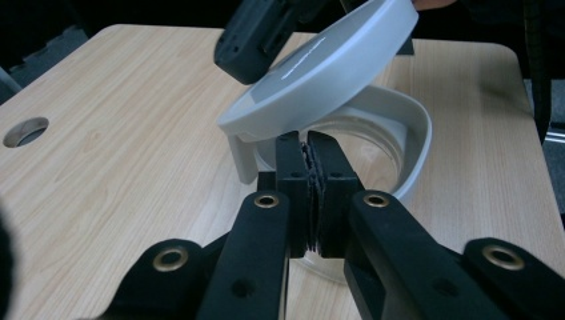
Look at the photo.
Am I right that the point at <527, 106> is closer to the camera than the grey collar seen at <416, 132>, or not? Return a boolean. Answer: false
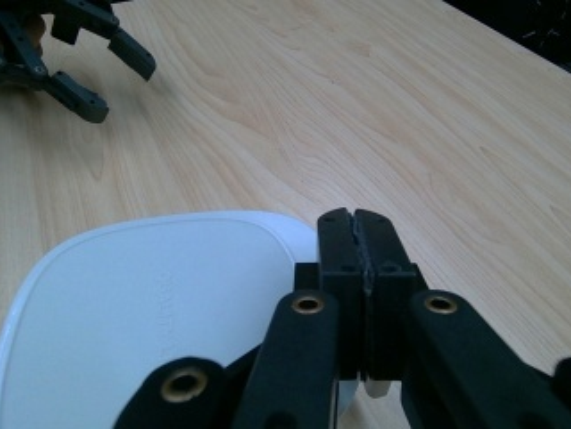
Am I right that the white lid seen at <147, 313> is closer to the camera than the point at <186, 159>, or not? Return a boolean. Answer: true
